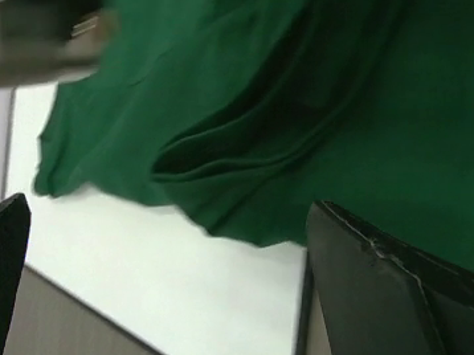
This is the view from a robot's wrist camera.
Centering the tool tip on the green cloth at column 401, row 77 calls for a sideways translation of 93 millimetres to the right.
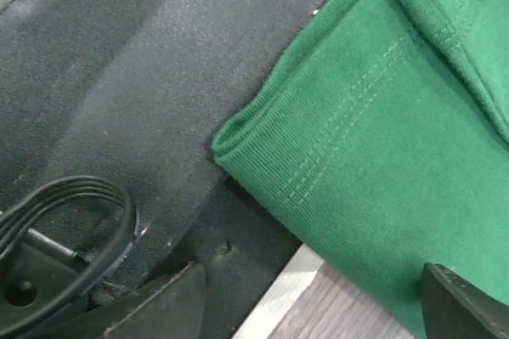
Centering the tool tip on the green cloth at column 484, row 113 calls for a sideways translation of 55 millimetres to the right.
